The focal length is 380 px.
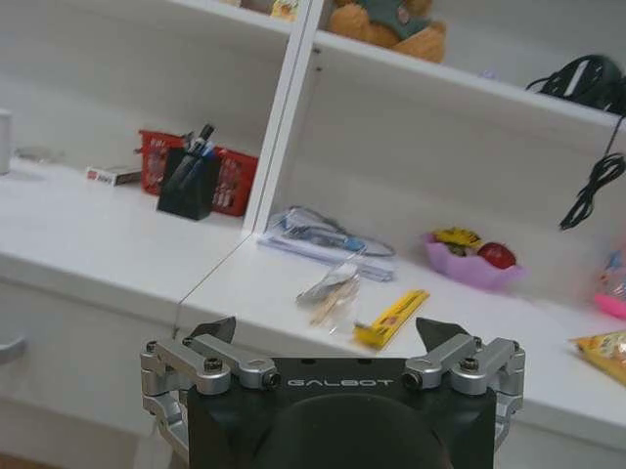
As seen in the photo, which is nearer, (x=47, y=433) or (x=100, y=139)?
(x=100, y=139)

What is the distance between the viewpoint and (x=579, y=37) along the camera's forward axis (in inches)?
31.03

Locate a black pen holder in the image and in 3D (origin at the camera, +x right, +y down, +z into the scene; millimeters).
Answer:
(188,180), at (-199, -95, 624)

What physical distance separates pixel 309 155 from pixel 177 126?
305 millimetres

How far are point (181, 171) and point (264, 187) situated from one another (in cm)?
13.7

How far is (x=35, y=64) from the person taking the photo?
0.84 meters

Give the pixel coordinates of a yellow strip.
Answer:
[391,319]

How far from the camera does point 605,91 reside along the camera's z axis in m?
0.62

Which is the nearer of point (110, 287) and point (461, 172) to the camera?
point (110, 287)

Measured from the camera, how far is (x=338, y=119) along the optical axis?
0.83 m

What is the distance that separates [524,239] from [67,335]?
880 mm

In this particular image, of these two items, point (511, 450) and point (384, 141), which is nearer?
point (511, 450)

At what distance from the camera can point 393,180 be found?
852mm

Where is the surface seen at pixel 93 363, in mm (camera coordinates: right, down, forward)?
(-200, 116, 350)

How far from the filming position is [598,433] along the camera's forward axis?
0.34m

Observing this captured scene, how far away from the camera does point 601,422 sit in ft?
1.11

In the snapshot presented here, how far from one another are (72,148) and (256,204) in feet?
1.76

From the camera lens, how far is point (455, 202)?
2.798 ft

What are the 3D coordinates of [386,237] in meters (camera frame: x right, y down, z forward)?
(0.176, 0.000, 0.876)
